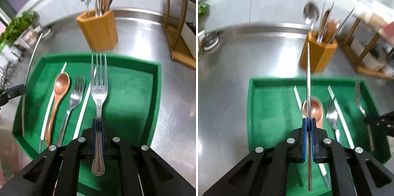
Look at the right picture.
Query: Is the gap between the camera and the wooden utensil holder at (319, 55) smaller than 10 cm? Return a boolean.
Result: false
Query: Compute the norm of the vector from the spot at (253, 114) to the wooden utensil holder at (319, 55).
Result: 20.5 cm
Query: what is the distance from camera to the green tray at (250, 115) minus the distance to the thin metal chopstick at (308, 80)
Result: 2.7 cm
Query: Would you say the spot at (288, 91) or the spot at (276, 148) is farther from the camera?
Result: the spot at (288, 91)
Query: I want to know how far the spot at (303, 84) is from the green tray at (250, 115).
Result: 14.2 cm
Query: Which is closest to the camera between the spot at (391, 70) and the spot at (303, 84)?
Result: the spot at (303, 84)
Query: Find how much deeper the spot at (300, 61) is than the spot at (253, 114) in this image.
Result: 10.5 cm
